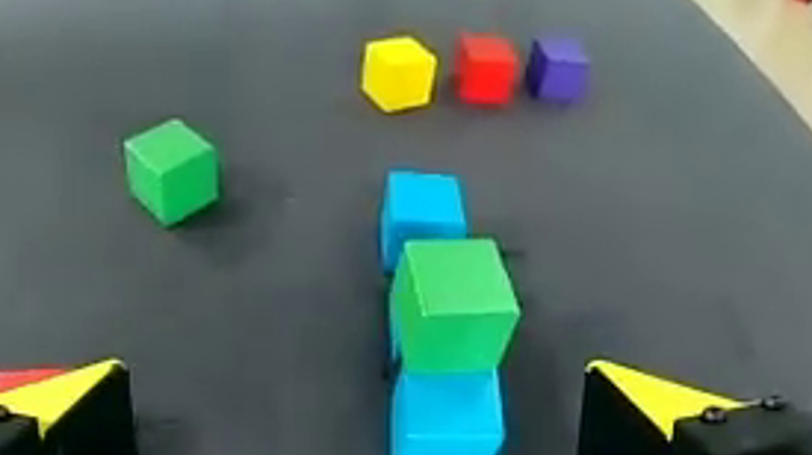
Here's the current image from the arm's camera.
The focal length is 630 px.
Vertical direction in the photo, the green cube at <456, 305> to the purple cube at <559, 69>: up.
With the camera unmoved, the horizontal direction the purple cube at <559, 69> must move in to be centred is left.
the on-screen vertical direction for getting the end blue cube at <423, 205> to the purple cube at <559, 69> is up
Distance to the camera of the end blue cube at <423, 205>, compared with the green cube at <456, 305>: farther.
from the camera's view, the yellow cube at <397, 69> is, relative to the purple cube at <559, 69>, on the left.
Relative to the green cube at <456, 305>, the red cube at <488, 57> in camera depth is farther.
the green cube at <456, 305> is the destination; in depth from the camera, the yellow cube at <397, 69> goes closer
